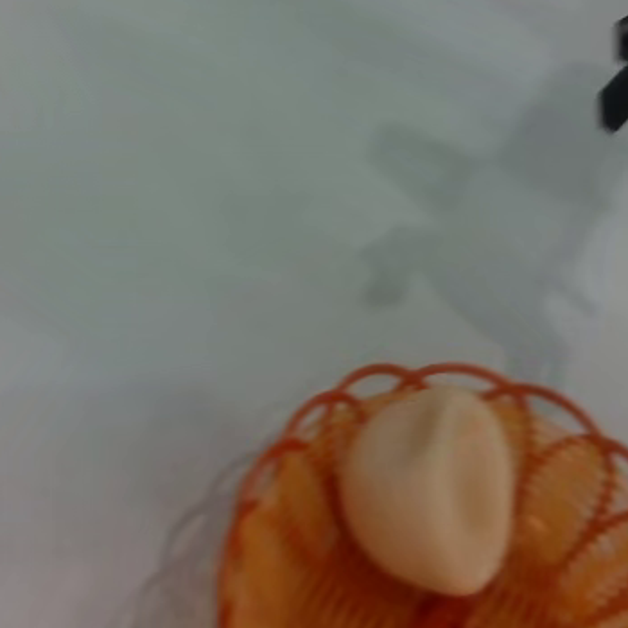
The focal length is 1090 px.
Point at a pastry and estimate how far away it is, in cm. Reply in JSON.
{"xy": [429, 485], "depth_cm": 32.3}
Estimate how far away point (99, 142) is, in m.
0.500
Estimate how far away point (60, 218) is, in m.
0.456
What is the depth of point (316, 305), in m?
0.460
